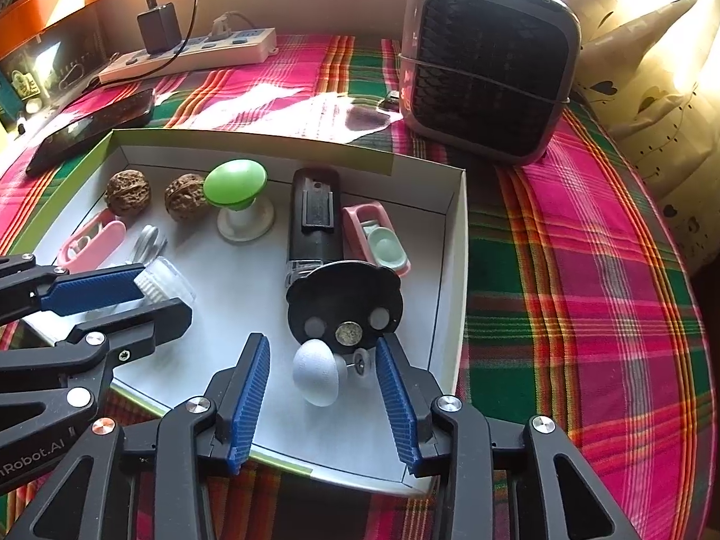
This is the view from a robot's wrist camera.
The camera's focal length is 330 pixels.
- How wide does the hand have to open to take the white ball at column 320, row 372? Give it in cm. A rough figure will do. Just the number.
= 2
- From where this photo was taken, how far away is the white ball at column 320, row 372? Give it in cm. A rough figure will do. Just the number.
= 11
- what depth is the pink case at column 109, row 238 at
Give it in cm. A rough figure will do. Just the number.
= 16
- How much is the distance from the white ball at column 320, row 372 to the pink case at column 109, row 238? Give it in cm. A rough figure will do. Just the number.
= 15
